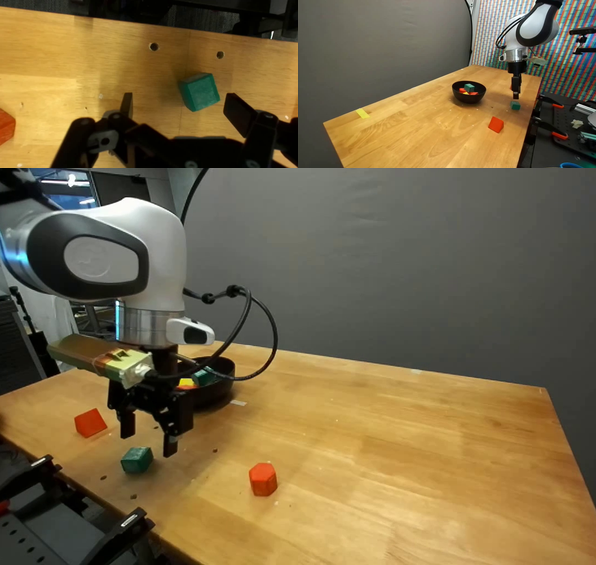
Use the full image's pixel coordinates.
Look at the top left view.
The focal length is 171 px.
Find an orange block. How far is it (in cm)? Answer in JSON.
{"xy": [6, 127], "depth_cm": 17.1}
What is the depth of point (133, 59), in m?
0.20
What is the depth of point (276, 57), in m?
0.22
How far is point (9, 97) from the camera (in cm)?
18.2
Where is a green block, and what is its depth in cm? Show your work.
Location: (202, 94)
Endpoints: (193, 75), (205, 107)
Size in pixels = √((205 - 193)² + (107 - 75)²) = 34 px
Real size ≈ 3.8 cm
Depth = focal length · real size / size in pixels = 171 · 3.8 / 34 = 19.1 cm
